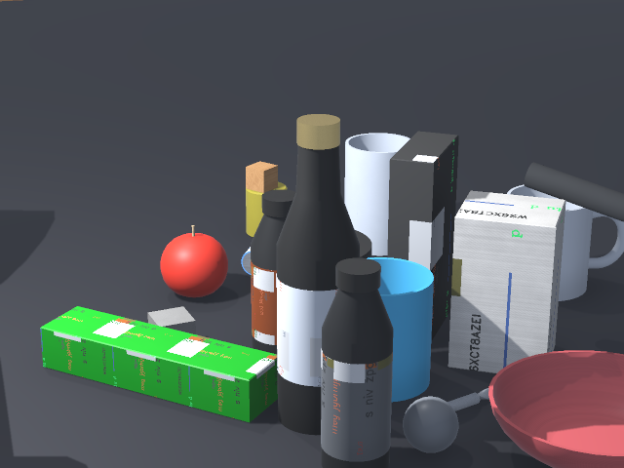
Which sits in front relative to the camera, the bottle at (356, 370) or the box at (425, 211)? Answer: bottle
I'm checking: point (453, 212) further than 270 centimetres from the camera? Answer: No
Which of the block at (261, 176) and point (446, 247) is the camera farther from? Answer: block at (261, 176)
How far off is point (388, 150) from whoever took this picture? Use centimeters. Roughly is fine. Leave out the unit. Answer: 131
nearer the camera? point (267, 313) or point (75, 206) Answer: point (267, 313)
